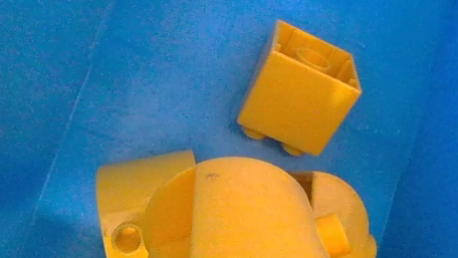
**Question:** width of the yellow lego seen at (306, 86)?
[1] 1.8 cm [2] 3.2 cm [3] 5.9 cm
**Answer:** 2

**Question:** The yellow lego seen at (306, 86) — depth?
[1] 24.2 cm [2] 12.5 cm
**Answer:** 2

